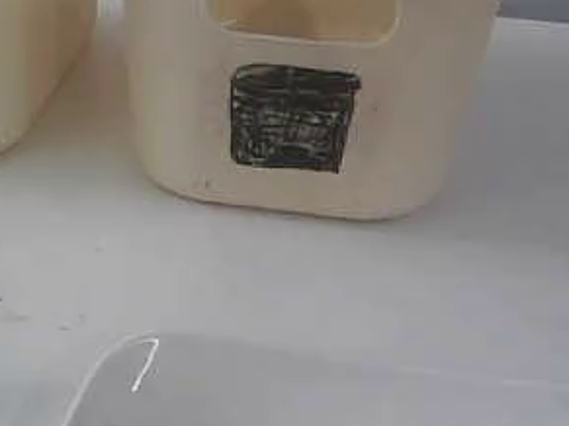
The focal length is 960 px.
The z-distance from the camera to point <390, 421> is 0.37 meters.
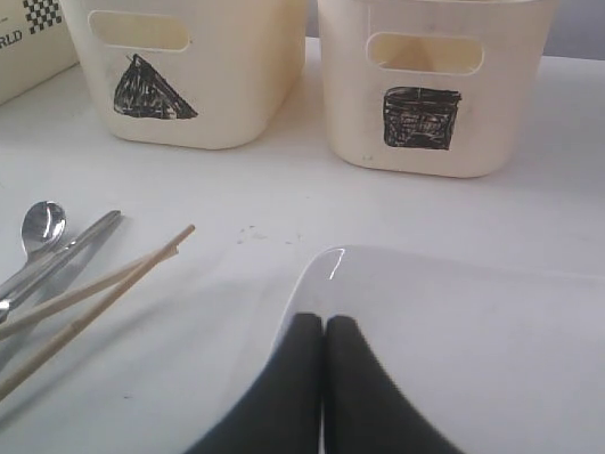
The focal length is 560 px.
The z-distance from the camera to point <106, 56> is 0.47 meters.
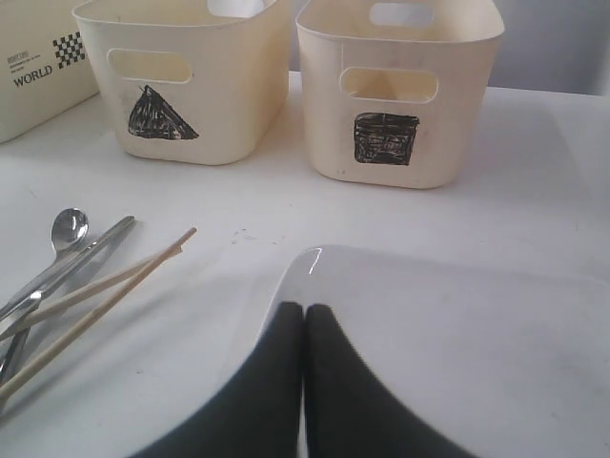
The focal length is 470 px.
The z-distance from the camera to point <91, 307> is 0.35 meters.
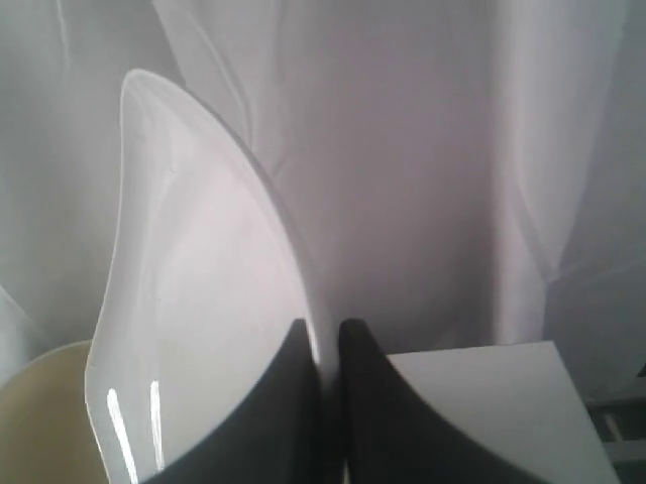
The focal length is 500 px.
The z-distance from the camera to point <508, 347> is 0.47 meters.
